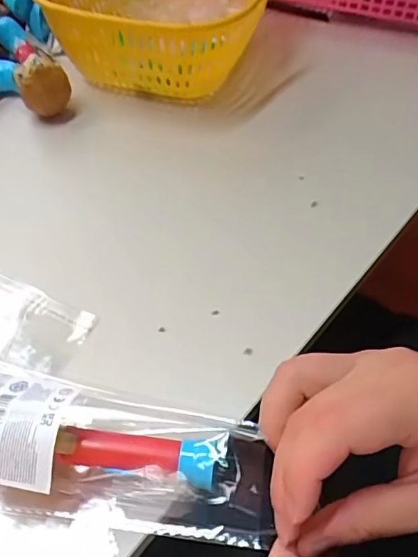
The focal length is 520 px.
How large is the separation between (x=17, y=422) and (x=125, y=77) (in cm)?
33.7

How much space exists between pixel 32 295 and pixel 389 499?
243 mm

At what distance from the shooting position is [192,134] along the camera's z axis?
453 mm

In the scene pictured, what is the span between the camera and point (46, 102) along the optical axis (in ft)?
1.477

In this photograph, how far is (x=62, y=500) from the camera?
0.246 meters

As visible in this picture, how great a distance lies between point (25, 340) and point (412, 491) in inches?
9.09

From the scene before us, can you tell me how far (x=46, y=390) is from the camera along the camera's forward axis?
0.247 m

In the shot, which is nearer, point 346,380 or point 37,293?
point 346,380

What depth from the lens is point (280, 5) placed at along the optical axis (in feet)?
1.957

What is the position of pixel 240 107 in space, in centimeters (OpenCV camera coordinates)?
(2.6, -14.9, 48.0)

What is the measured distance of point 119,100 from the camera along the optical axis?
487mm

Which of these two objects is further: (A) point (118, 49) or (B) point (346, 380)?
(A) point (118, 49)

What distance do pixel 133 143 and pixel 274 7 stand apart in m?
0.252

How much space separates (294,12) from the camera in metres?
0.596

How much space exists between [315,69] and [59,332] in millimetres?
363

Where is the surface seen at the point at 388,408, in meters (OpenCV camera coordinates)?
(0.066, 0.048, 0.194)

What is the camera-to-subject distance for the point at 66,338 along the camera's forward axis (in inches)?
12.73

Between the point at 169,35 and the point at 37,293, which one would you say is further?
the point at 169,35

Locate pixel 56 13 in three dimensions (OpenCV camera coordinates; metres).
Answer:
(-0.122, -0.208, 0.430)

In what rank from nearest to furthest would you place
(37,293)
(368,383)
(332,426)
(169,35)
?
(332,426), (368,383), (37,293), (169,35)

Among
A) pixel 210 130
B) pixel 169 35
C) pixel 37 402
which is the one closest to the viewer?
pixel 37 402

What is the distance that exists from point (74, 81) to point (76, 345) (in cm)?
27.7

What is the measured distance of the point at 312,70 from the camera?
526mm
